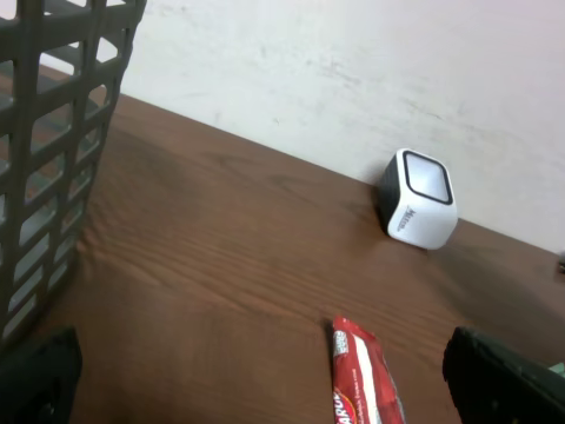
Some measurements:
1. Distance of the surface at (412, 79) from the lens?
Approximately 0.549m
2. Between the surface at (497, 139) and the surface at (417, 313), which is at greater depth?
The surface at (497, 139)
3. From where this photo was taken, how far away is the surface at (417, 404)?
Approximately 0.313m
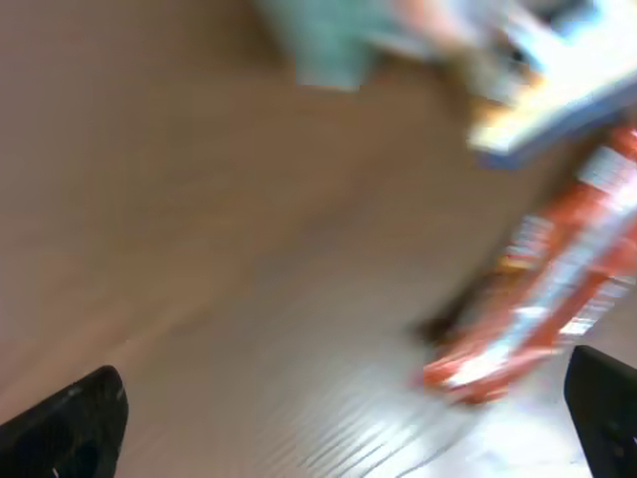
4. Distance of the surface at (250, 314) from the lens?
Approximately 0.295m
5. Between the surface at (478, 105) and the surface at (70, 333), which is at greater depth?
The surface at (70, 333)
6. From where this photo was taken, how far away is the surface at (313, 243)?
Approximately 0.283m
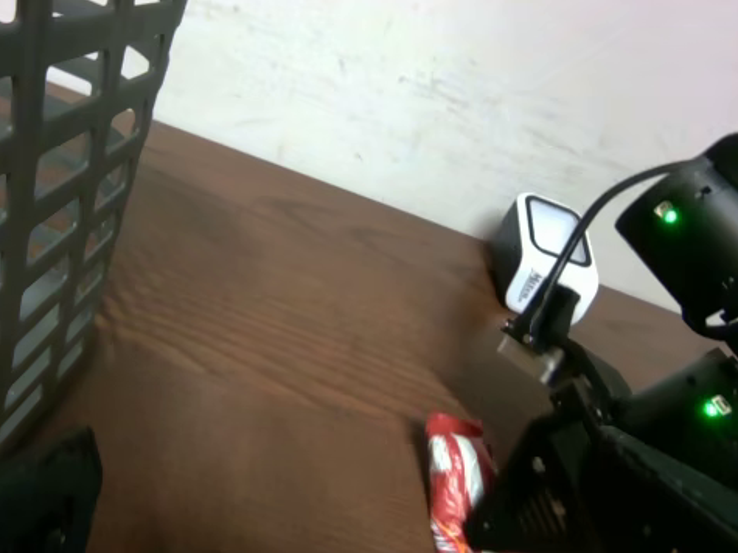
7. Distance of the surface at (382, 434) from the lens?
Approximately 0.323m
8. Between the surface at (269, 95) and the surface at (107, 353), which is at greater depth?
The surface at (269, 95)
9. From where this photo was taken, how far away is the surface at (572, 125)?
Approximately 0.563m
